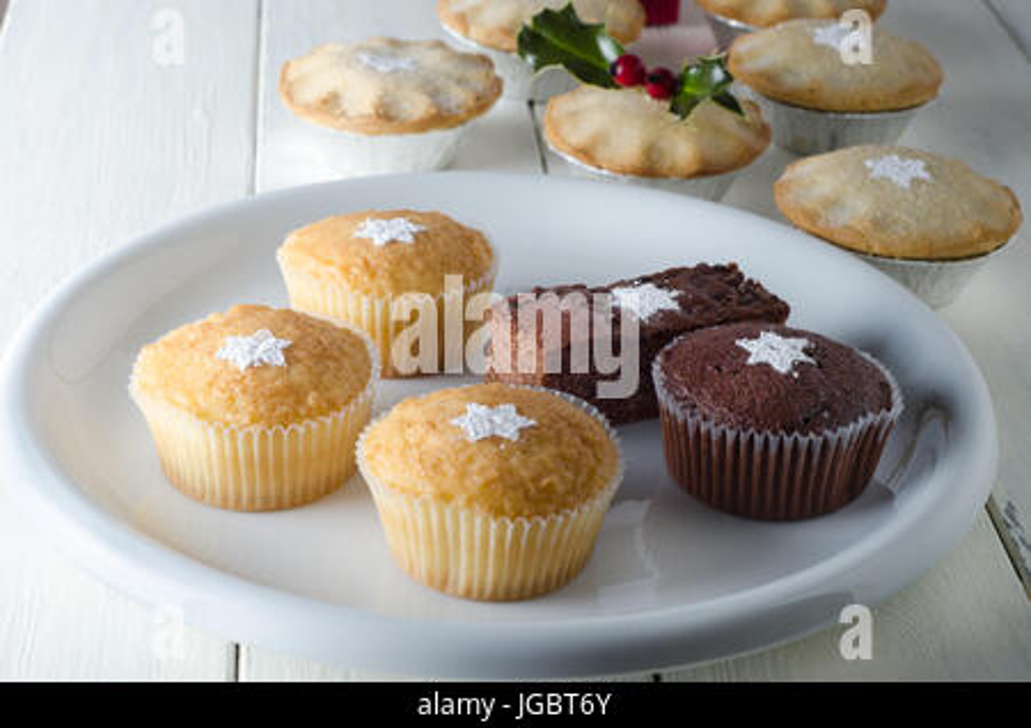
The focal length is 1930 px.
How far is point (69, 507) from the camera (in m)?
0.479
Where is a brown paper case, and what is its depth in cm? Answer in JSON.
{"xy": [773, 461], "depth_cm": 52.4}
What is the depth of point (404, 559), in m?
0.506
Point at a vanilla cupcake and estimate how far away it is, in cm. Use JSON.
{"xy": [491, 488], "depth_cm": 48.5}
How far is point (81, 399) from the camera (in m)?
0.553
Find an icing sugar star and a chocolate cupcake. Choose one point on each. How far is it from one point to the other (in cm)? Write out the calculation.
Icing sugar star: at (491, 422), depth ≈ 50.0 cm
Chocolate cupcake: at (773, 420), depth ≈ 52.4 cm
Offset in the image plane ≈ 7.6 cm
Depth offset = 52.4 - 50.0 = 2.4 cm
Total distance = sqrt(offset in the image plane^2 + depth offset^2) = sqrt(7.6^2 + 2.4^2) = 8.0 cm
